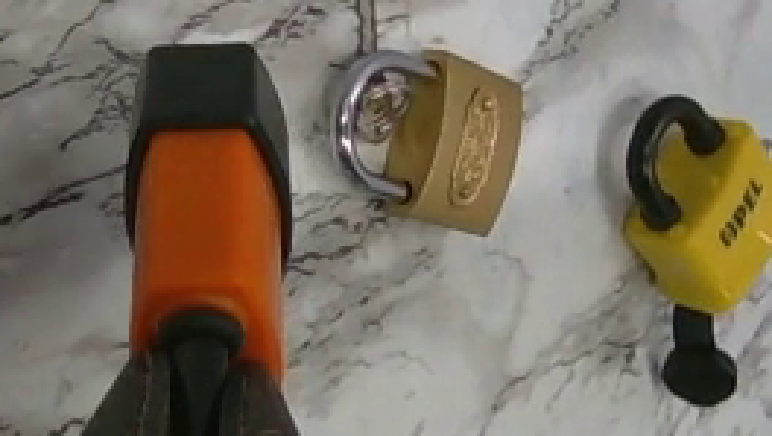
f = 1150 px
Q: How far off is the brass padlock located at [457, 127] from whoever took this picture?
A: approximately 25 centimeters
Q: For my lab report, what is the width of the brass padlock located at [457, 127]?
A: approximately 4 centimeters
